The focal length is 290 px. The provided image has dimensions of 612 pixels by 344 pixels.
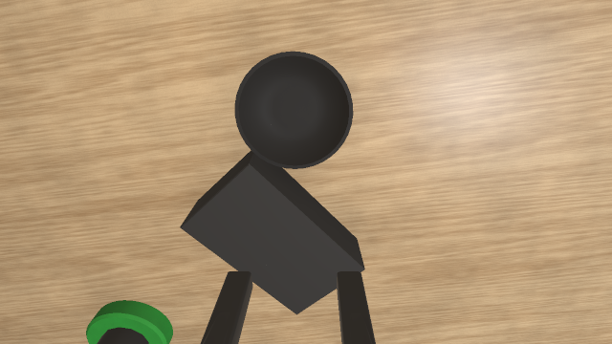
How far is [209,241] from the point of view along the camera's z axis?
241 mm

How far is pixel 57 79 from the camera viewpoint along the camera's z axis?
0.23 meters

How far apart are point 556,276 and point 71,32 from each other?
1.671ft

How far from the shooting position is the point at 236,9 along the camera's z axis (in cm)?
21.1

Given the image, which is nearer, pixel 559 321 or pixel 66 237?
pixel 66 237

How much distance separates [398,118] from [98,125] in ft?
0.83

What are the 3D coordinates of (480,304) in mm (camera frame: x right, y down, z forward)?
(201, 153, 336)

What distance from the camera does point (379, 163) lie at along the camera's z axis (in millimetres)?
262

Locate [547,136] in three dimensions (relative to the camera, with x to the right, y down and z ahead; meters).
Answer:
(0.209, -0.031, 0.252)

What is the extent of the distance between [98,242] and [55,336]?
0.17 meters

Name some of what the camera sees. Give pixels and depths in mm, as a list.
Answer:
- bowl [294, 110]: 237 mm
- box [273, 233]: 238 mm

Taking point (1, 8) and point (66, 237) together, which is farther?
point (66, 237)

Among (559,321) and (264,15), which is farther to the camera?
(559,321)

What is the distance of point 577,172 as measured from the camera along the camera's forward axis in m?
0.27

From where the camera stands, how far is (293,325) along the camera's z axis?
349 mm

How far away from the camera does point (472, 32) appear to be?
0.22m

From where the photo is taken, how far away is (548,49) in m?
0.22

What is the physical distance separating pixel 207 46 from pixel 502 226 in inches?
12.53
